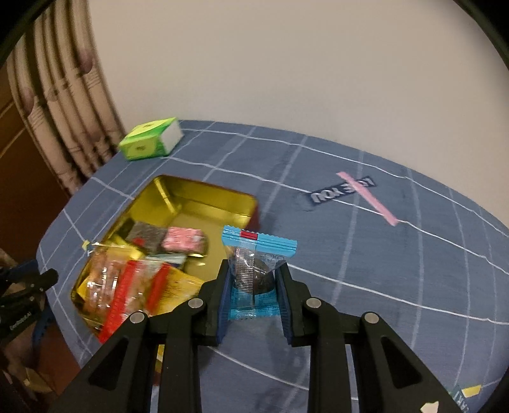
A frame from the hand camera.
Prompt: Is the breadth of the pink packet @ (183, 238) smaller than 0.05 m? (Y/N)
Response: Y

Prompt: In this picture, how far from the camera is the pink packet @ (183, 238) (m)?
Response: 0.230

Prompt: Quick one: depth of the gold tin tray @ (204, 199) (m)?
Response: 0.284

Prompt: i need the depth for the blue-wrapped snack @ (256, 270)
(Unit: m)
Response: 0.106

Prompt: Any idea how far the gold tin tray @ (204, 199) is from the blue-wrapped snack @ (256, 270) (m)?
Response: 0.201

Prompt: Find the distance between the red packet @ (124, 292) and the camera. (Unit: m)
Response: 0.160

